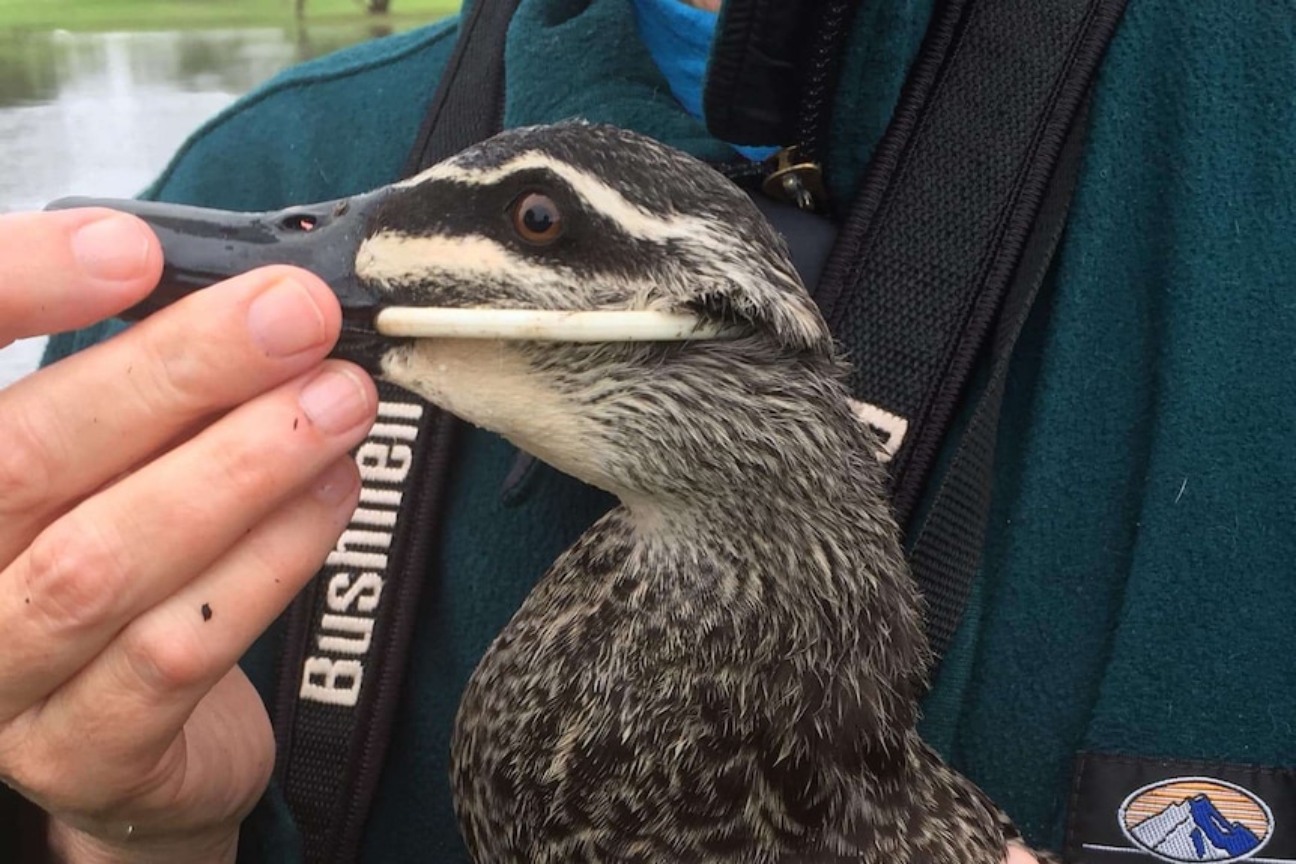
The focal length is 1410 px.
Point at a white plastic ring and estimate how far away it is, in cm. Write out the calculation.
Pixel: (546, 325)
Edges: (375, 322), (741, 331)
Size in pixels = √((741 - 375)² + (331 - 322)²) = 366 px
Real size ≈ 5.5 cm
Distance from the camera = focal length · real size / size in pixels = 1410 · 5.5 / 366 = 21.2 cm
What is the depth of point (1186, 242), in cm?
29.6
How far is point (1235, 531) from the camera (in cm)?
29.1
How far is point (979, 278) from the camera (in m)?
0.286
